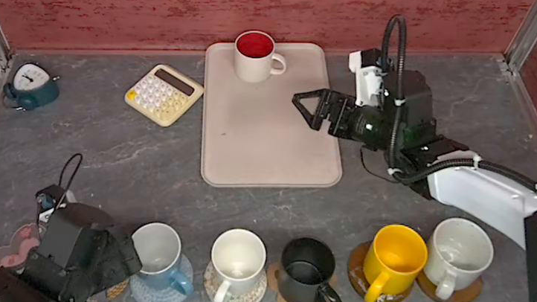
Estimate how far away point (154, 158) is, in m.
1.058
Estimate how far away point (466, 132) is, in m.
1.109
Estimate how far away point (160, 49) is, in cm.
127.2
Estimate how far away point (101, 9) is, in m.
1.179
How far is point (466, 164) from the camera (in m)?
0.643
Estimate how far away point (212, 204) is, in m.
0.999
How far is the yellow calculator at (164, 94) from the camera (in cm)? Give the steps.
Endpoints: (143, 115), (184, 74)
Physical span ≈ 12.7 cm
Span in the image = √((184 − 143)² + (115 − 74)²) = 58 px
Focal length ≈ 540 px
Distance = focal length × physical span / span in the image = 540 × 12.7 / 58 = 118.2 cm
